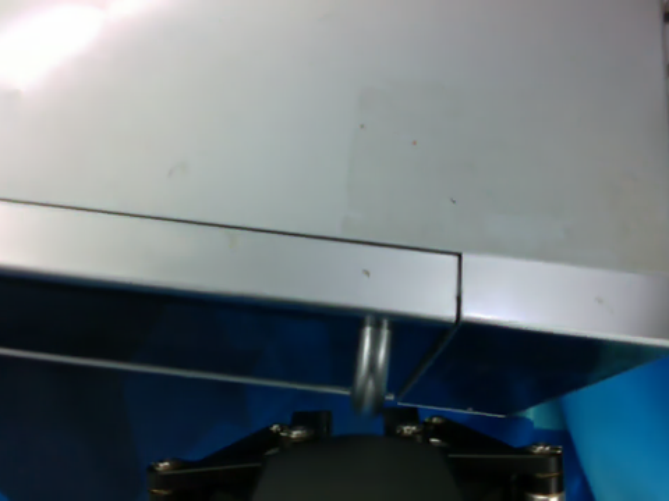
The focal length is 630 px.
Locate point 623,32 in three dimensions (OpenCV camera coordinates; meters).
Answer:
(0.114, -0.086, 0.247)

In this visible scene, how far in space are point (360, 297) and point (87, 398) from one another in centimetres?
33.2

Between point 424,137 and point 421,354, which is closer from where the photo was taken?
point 424,137

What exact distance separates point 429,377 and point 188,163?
0.17m

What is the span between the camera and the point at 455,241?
0.709 feet

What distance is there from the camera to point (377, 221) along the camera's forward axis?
218mm

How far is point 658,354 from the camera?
214mm

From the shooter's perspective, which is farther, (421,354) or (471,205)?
(421,354)

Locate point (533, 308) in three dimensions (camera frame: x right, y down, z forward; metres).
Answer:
(0.067, 0.019, 0.209)

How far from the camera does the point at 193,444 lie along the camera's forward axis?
456 mm

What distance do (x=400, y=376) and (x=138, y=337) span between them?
0.13m

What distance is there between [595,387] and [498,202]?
0.964 feet

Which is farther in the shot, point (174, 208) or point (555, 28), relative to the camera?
point (555, 28)

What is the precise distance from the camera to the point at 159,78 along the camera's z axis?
0.776 ft

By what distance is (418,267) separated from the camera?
0.697ft

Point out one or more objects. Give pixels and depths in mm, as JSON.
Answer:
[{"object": "slim silver handle", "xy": [371, 365], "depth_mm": 237}]

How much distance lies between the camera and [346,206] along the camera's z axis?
0.22 meters

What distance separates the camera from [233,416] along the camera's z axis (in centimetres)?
46.2
